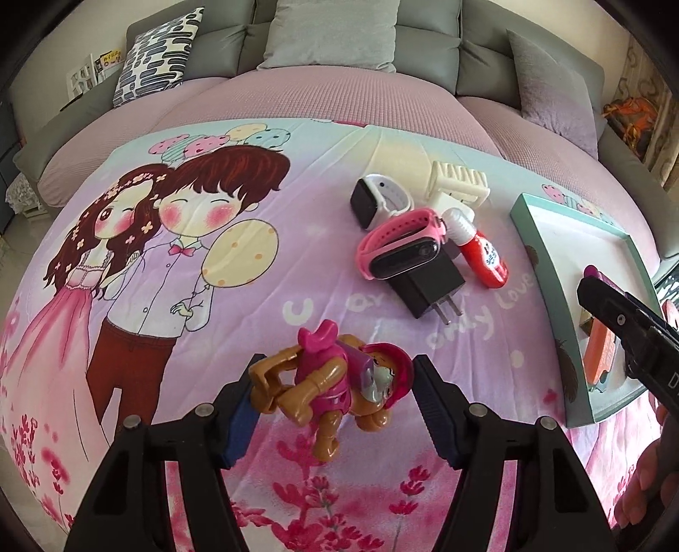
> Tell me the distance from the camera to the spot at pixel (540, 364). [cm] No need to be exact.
15 centimeters
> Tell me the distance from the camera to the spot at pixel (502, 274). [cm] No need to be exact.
17 centimeters
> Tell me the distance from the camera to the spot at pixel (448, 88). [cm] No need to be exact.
63 centimeters
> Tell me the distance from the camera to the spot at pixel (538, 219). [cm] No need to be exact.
23 centimeters
